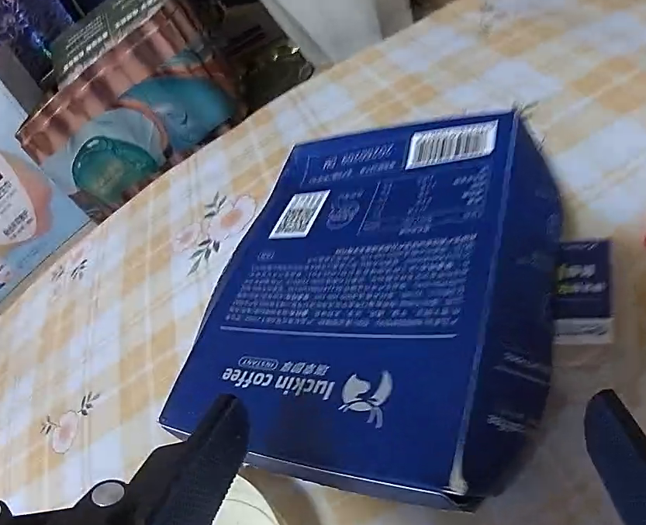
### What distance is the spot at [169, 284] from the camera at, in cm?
29.4 cm, roughly.

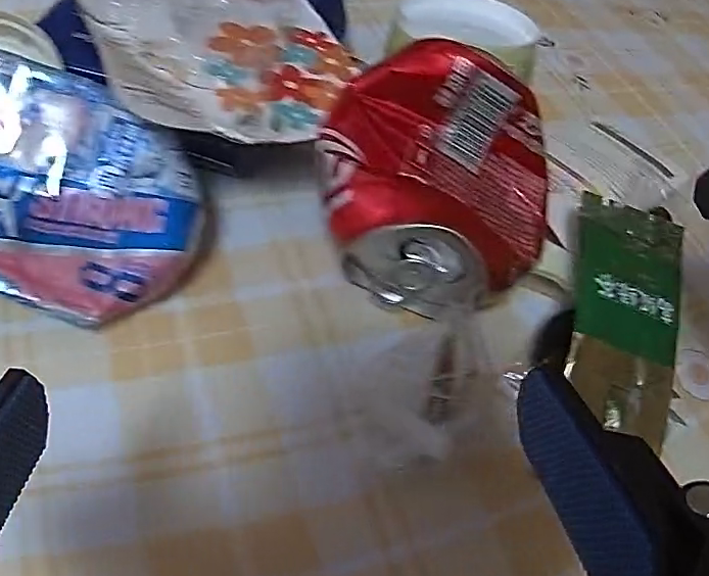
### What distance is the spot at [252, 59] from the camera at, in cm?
23.7 cm, roughly.

